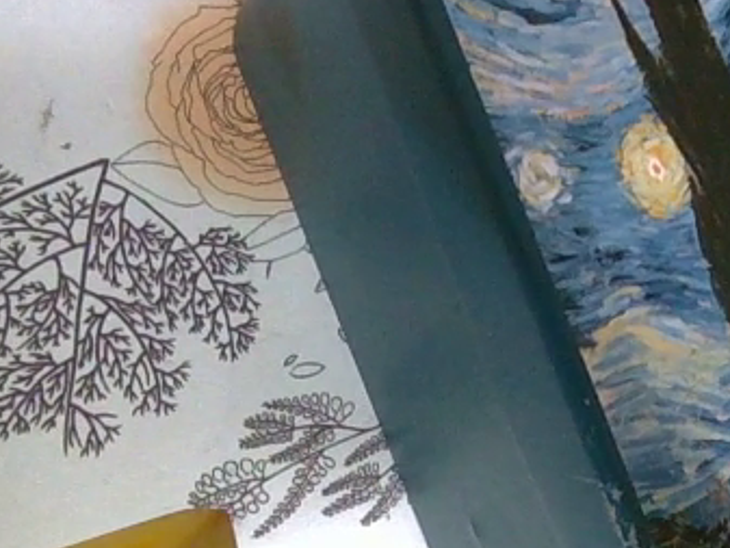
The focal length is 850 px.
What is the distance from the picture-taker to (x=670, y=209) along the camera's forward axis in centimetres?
9.3

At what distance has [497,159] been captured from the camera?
0.287 feet

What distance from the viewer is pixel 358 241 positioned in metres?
0.130

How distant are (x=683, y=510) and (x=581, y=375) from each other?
1.9 cm

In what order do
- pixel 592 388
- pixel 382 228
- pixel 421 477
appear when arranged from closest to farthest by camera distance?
pixel 592 388
pixel 382 228
pixel 421 477

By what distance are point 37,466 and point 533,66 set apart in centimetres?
9.9

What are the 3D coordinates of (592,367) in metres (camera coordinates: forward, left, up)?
(0.088, -0.024, -0.010)

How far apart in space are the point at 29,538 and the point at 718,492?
0.102 m

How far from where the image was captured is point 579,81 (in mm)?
92

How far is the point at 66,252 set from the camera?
0.145 metres

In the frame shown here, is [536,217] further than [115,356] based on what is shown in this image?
No

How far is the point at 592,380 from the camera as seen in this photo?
8.8 centimetres

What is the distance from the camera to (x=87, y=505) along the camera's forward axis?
5.52 inches

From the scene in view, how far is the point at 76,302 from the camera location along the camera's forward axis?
0.144m

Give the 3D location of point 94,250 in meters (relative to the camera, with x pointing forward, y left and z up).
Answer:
(0.146, 0.044, 0.004)

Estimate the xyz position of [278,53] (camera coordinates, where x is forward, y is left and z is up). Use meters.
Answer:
(0.134, 0.013, 0.035)

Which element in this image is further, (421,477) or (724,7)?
(421,477)

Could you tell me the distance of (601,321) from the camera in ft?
0.291

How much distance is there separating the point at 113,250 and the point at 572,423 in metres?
0.089

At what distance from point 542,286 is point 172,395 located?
0.080 m

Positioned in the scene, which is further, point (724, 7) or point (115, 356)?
point (115, 356)

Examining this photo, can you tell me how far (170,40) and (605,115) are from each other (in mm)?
91

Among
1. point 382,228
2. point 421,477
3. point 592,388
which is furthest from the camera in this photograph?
point 421,477
